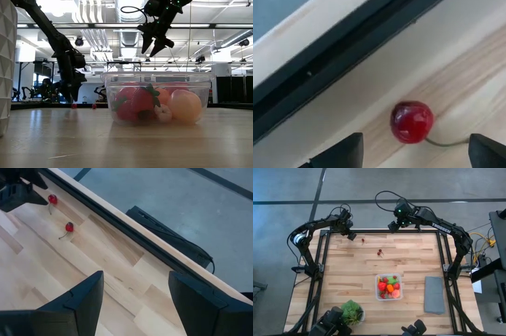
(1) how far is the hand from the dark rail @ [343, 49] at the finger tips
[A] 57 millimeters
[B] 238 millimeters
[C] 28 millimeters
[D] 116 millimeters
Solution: A
